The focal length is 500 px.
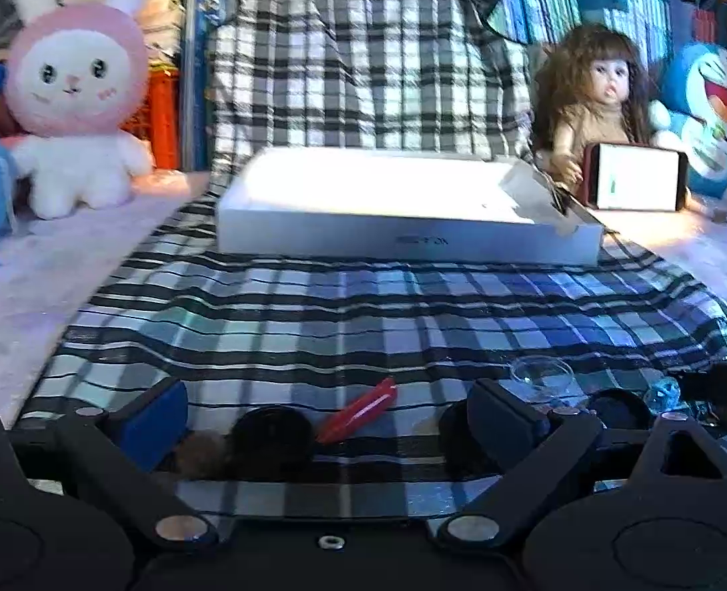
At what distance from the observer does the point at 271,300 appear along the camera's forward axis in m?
0.305

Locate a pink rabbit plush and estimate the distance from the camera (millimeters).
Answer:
[77, 83], 405 millimeters

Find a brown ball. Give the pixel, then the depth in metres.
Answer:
(200, 451), 0.179 metres

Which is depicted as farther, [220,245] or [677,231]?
[677,231]

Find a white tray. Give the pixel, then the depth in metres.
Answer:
[400, 237], 0.355 metres

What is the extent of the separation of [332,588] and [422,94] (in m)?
0.582

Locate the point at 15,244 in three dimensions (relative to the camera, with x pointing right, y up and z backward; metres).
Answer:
(-0.318, 0.042, -0.375)

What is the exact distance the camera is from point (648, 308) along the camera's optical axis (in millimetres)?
311

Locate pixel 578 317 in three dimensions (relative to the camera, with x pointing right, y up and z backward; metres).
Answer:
(0.136, -0.015, -0.294)

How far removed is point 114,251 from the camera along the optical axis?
36.6 cm

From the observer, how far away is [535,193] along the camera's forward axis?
1.608 feet

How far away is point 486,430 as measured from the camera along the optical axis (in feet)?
0.397

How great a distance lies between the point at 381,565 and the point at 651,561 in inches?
1.38

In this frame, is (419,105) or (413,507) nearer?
(413,507)

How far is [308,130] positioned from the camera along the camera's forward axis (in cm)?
55.1

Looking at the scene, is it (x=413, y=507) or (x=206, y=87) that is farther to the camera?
(x=206, y=87)

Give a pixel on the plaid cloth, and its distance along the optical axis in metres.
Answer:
(400, 310), 0.295 metres

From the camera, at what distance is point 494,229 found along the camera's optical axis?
355mm

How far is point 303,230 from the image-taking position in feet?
1.154

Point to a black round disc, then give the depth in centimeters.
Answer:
(270, 433), 19.4 centimeters

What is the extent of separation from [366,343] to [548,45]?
571 millimetres

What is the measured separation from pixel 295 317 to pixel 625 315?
21.7 cm
